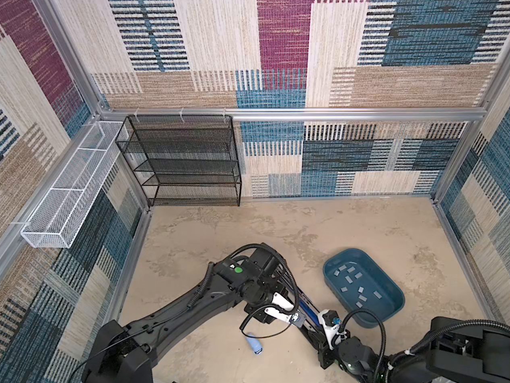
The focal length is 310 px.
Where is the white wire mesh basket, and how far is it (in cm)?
(52, 223), 71.2 cm
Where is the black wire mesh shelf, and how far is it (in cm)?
(178, 160), 112.3 cm
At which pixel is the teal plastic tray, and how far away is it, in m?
(360, 282), 0.993 m
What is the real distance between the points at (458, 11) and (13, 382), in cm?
134.8
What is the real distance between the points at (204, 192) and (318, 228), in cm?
48.3
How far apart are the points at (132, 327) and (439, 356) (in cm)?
47.6
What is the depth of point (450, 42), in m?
0.826
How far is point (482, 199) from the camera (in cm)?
100.5
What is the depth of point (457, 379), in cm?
47.6
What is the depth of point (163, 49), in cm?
82.3
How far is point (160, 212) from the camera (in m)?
1.216
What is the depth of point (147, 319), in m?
0.470
